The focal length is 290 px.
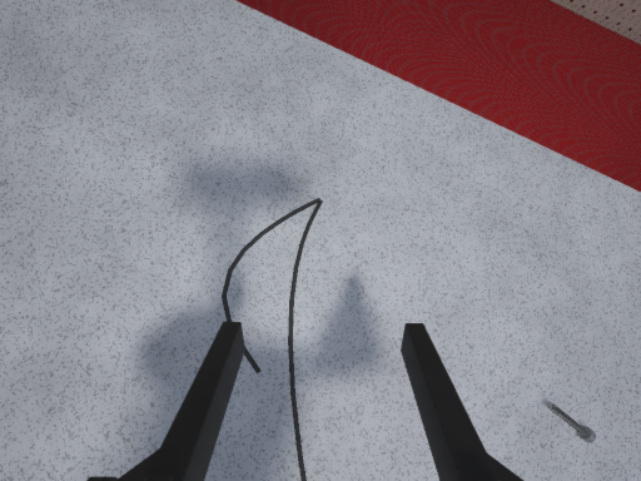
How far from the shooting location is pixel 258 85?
0.243 m

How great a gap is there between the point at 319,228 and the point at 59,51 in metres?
0.244

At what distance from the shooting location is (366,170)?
238 millimetres

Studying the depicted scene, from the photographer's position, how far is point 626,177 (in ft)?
4.471

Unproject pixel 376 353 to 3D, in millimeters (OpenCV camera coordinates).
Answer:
(40, 80, 209)

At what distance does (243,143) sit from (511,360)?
0.859 feet

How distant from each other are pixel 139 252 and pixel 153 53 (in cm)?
16.3

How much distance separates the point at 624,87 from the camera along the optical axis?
58.25 inches

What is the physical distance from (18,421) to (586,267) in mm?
416

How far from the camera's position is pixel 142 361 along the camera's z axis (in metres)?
0.191

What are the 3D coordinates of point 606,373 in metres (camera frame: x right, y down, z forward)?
(0.220, 0.102, 0.226)

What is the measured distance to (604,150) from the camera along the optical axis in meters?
1.379

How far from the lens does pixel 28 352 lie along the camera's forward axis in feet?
0.604

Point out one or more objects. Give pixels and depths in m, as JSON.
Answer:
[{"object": "bolt", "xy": [581, 430], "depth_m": 0.208}]

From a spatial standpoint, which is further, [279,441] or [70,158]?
[70,158]

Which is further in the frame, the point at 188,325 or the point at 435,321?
the point at 435,321

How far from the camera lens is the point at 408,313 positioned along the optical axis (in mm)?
218

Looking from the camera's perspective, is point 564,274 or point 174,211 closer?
point 174,211
